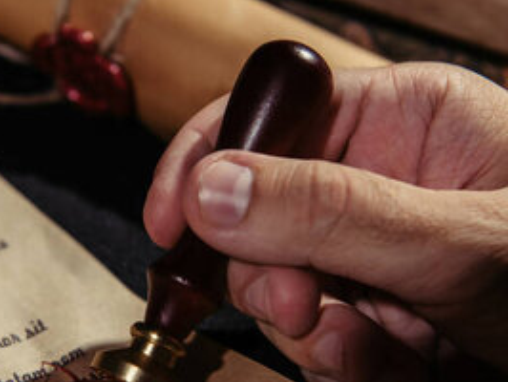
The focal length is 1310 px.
<question>Longest side of the brown wooden grip — how long, in cm?</question>
<answer>6.3 centimetres.</answer>
<question>Give me the range from the camera to the brown wooden grip. Give it in cm.</question>
<answer>26.0 centimetres.</answer>
